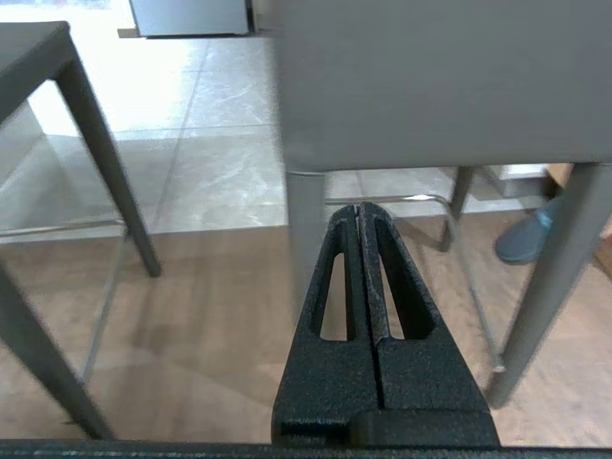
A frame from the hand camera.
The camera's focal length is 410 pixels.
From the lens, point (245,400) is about 0.76 m away.
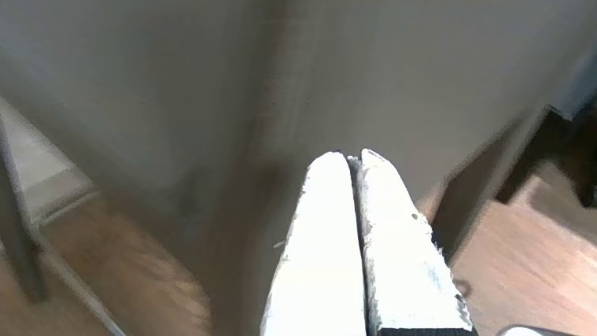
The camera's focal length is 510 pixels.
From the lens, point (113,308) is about 0.79 m away.
